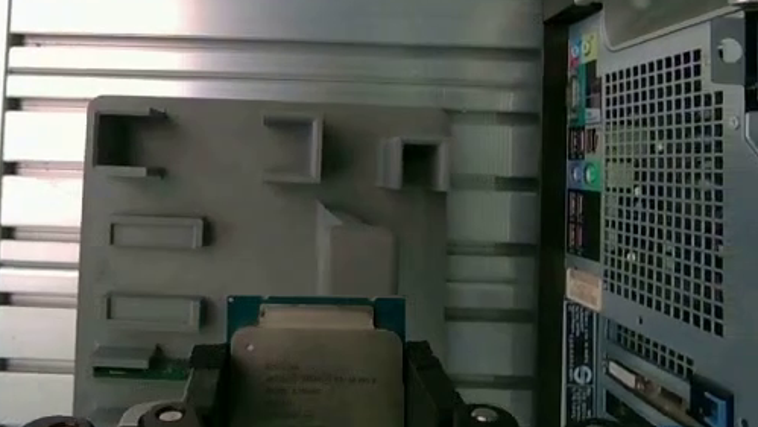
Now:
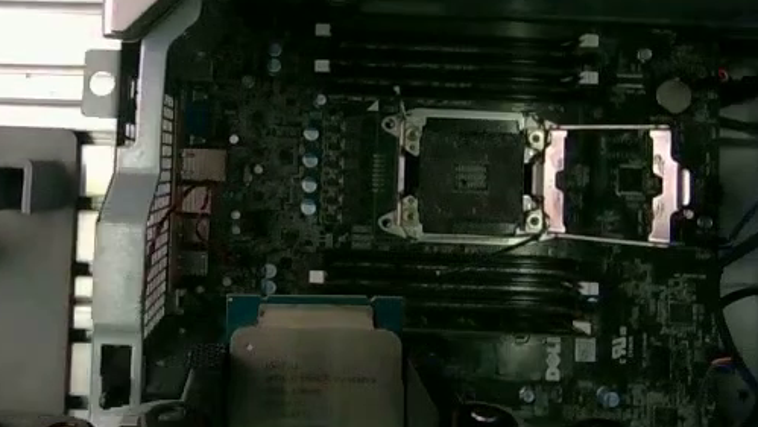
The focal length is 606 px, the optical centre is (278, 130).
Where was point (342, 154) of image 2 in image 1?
hidden
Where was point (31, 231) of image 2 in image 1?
[407, 210]
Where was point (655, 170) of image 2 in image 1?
out of view
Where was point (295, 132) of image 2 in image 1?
hidden
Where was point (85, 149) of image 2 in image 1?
[460, 128]
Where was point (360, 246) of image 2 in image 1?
hidden
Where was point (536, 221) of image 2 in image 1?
out of view
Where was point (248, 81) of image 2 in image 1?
hidden
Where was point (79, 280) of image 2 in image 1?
[452, 258]
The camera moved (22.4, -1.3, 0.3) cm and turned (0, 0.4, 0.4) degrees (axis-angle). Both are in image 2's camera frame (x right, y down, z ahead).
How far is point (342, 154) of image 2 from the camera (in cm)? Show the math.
Same point in image 1: hidden, so can't triangulate
Depth by eye ≈ 34.0 cm
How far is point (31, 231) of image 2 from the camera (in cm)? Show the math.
Same point in image 1: (407, 210)
Lens distortion: small
With the camera's turn undone = (407, 210) rotated by (0, -0.4, -0.4) degrees = (403, 209)
Disparity in x = 403 - 31 = 372 px
Pixels from centre = 403 - 278 = 125 px
Depth = (focal length · move right - pixels from centre · move ahead) / disparity = (606 · 22.4 - 125 · 0.3) / 372 = (13574.4 - 37.5) / 372 = 13536.9 / 372 = 36.4 cm
